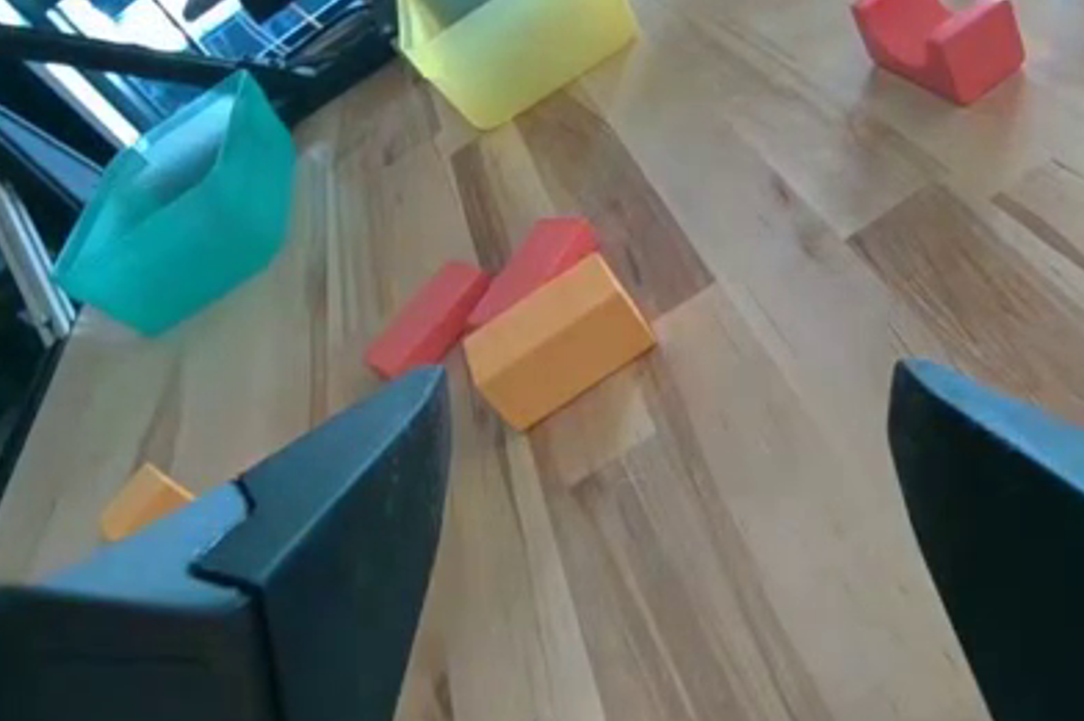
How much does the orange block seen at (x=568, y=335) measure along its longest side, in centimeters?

about 6.1 cm

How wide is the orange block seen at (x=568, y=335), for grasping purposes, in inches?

about 1.5 in

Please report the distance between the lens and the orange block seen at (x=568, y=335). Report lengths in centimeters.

about 31.3 cm

